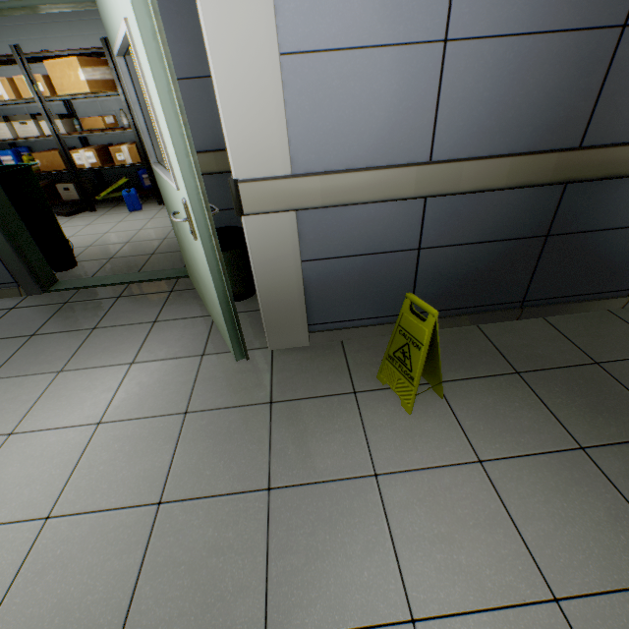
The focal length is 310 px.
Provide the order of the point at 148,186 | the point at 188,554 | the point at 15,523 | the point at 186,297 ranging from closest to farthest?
the point at 188,554, the point at 15,523, the point at 186,297, the point at 148,186

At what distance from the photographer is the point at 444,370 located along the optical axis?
198 centimetres

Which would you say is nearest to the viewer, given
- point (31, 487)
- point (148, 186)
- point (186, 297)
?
point (31, 487)

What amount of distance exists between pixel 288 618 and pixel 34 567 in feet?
3.45

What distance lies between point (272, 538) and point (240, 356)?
3.59ft

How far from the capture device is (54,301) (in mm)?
3057

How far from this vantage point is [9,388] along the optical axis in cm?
212

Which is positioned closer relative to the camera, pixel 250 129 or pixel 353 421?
pixel 250 129

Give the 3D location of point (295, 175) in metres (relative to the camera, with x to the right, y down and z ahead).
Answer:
(-0.10, -0.70, 1.58)

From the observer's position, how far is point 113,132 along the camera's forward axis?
16.4 feet

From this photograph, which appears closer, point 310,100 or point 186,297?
point 310,100

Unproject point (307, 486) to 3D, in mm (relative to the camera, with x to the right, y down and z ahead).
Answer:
(-34, 796, 1451)

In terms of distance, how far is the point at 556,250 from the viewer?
6.66ft

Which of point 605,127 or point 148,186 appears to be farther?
point 148,186

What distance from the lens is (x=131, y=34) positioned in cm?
130

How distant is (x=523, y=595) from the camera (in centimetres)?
110

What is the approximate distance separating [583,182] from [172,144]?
2.20 m

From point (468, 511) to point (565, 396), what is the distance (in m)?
0.94

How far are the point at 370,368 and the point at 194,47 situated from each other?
257 centimetres

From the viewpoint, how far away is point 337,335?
225cm

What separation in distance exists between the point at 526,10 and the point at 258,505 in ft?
8.00

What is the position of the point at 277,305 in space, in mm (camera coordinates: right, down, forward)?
(-238, -60, 2035)

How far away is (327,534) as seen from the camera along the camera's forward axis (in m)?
1.29
